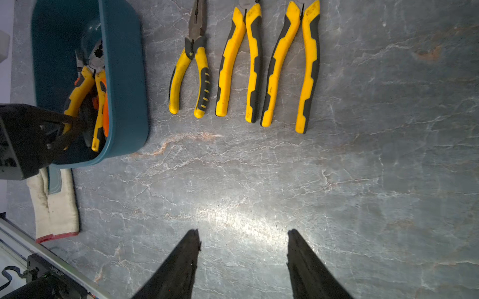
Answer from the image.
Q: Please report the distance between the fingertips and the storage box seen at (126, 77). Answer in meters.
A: ~0.243 m
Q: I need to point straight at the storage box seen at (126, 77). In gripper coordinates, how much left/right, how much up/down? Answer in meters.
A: 0.155 m left; 0.063 m up
